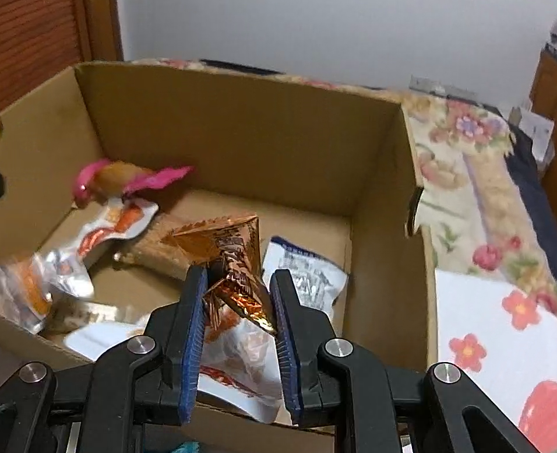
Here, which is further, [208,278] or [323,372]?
[208,278]

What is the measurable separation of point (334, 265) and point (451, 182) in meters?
0.711

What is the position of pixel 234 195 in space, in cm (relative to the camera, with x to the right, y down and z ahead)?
(-4.3, -3.0, 34.5)

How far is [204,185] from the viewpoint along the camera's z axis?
0.345m

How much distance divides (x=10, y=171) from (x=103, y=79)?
0.124m

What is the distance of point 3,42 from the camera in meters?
0.636

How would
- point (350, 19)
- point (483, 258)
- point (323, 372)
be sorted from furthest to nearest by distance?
point (350, 19) > point (483, 258) > point (323, 372)

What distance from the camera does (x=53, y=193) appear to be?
0.925 feet

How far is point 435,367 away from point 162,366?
0.206ft

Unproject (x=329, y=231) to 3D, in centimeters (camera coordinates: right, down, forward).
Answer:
(4.6, 0.5, 32.4)

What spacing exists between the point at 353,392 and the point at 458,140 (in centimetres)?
112.6

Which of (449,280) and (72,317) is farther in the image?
(449,280)

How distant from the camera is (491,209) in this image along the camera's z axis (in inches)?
30.70

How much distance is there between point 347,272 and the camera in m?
0.286

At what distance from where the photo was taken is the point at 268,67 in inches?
75.59

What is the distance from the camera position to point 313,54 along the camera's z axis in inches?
71.44

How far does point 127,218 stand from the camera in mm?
284

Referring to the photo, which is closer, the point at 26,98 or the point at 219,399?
the point at 219,399

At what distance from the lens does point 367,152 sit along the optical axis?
28.5 cm

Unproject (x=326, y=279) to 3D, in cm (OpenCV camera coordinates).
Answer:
(3.6, 3.9, 26.1)

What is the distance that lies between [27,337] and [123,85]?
0.252m

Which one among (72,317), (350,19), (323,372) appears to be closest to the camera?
(323,372)

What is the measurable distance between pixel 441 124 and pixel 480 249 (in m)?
0.522
